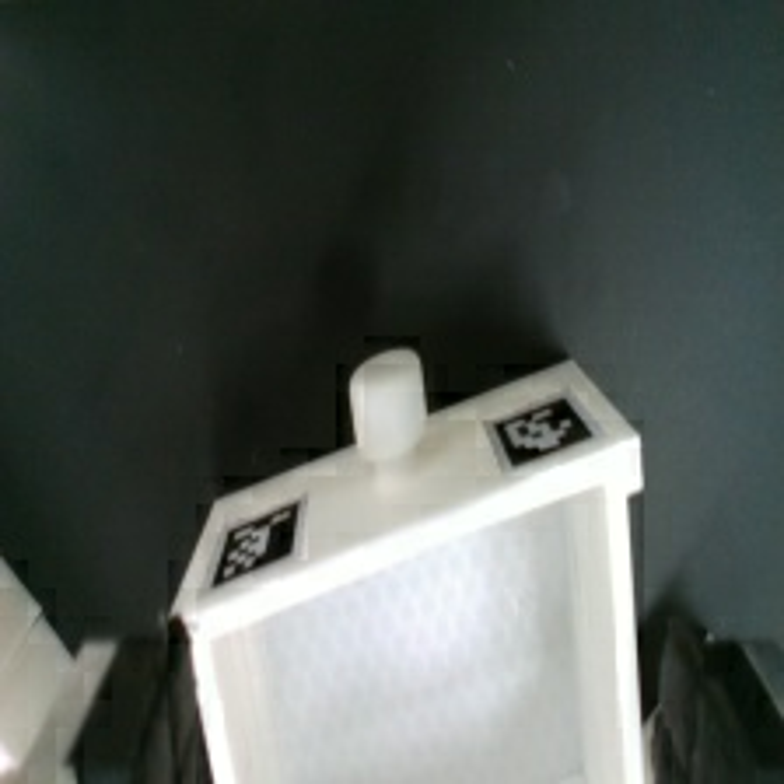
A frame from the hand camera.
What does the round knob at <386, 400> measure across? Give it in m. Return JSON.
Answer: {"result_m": 0.018}
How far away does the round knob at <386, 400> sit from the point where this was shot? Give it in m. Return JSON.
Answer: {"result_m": 0.135}
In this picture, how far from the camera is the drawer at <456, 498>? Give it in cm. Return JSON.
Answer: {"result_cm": 13.2}
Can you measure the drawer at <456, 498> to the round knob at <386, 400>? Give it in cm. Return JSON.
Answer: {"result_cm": 2.2}
